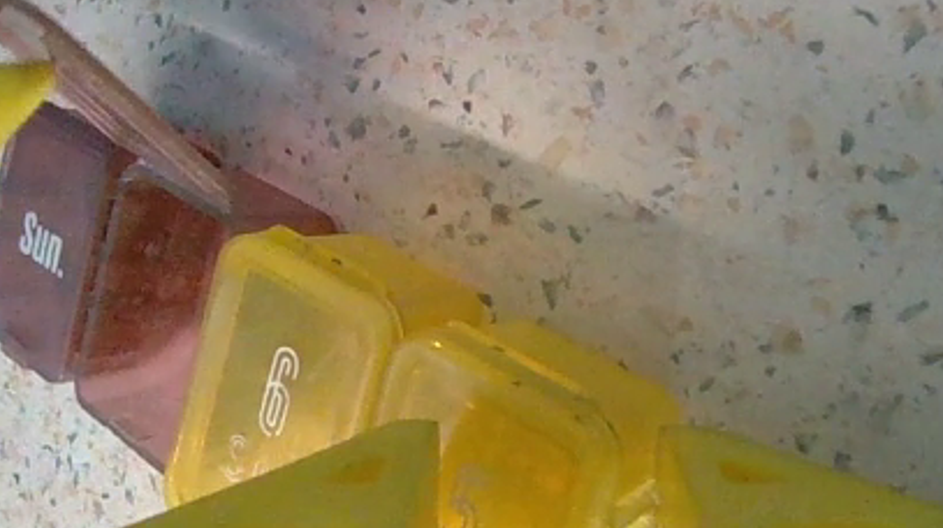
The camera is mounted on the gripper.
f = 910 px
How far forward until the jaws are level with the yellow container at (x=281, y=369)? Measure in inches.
Approximately 0.6 inches.
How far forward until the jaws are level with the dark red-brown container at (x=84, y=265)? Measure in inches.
Approximately 1.5 inches.
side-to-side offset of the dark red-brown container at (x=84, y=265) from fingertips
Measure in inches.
It's 2.6 inches left.
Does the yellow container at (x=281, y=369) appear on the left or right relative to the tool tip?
Left.
